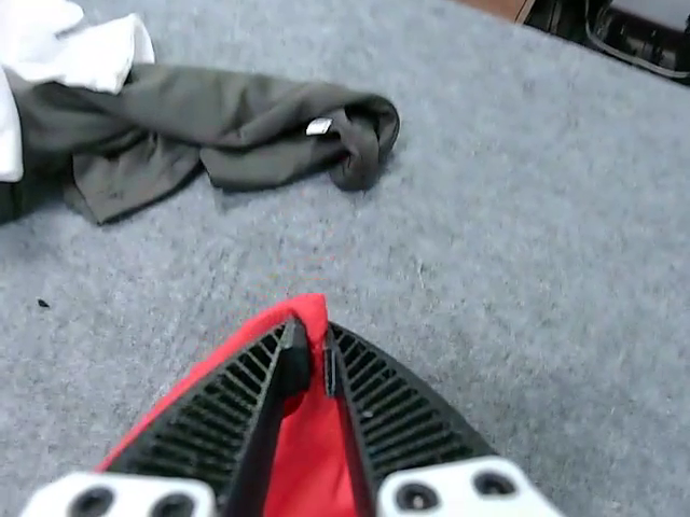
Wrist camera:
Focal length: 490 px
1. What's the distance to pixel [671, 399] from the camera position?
0.278 metres
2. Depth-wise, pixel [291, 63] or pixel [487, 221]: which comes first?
pixel [487, 221]
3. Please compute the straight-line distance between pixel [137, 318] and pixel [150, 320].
0.008 metres
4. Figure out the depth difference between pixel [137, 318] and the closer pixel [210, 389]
0.199 metres
